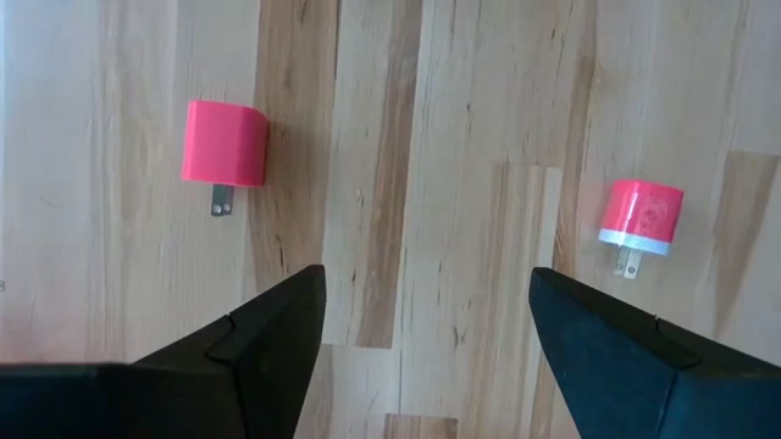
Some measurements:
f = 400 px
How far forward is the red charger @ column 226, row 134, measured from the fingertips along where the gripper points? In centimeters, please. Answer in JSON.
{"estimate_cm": 9.2}
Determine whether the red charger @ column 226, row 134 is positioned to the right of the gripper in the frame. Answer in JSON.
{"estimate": false}
